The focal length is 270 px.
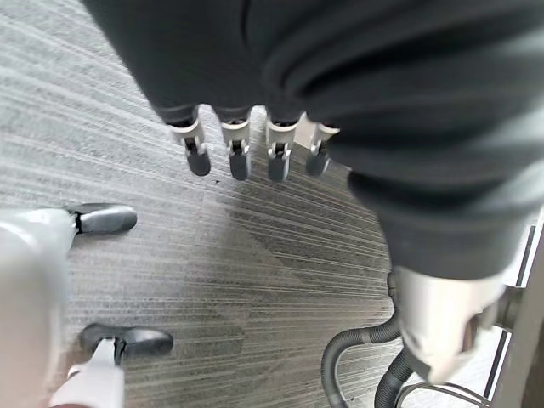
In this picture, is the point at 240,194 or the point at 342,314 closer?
the point at 240,194

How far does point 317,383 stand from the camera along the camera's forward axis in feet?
3.560

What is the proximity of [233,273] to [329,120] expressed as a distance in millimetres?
725

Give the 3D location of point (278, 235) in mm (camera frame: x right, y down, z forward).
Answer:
(1, 51, 820)

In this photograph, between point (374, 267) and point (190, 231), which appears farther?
point (374, 267)

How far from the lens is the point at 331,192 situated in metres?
0.905

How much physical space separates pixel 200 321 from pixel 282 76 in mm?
769

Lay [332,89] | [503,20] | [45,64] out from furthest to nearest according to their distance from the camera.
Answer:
[45,64]
[332,89]
[503,20]

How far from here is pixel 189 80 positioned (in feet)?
0.257

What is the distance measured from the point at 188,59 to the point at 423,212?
0.241ft

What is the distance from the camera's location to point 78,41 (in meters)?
0.494

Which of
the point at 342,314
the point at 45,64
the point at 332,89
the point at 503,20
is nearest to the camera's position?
the point at 503,20

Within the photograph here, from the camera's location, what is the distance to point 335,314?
3.460 feet

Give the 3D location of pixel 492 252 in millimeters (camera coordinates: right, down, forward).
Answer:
(55, 8, 68)

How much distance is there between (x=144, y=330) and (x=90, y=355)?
0.381 feet

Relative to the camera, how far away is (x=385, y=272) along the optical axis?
1.190 metres

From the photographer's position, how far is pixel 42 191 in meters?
0.510

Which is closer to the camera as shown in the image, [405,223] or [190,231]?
[405,223]

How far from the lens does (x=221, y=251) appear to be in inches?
28.63

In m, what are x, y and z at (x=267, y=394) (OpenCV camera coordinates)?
(-0.038, 0.614, 0.937)

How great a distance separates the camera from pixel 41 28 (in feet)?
1.516

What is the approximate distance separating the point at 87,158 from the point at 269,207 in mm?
442

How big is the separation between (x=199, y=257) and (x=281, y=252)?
0.260 m
